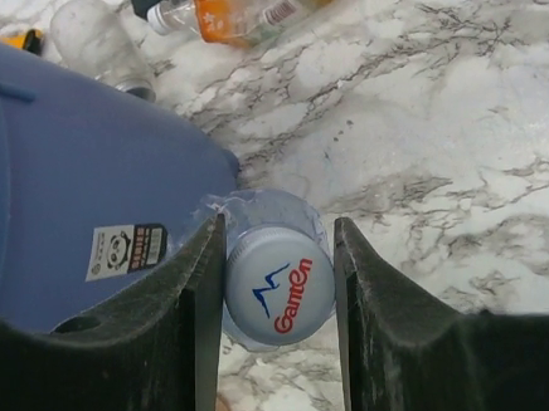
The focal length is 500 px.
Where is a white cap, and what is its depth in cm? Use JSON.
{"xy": [281, 280], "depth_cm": 13.5}
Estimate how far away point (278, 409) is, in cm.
43.8
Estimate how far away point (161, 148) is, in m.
0.35
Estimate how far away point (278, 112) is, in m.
0.47
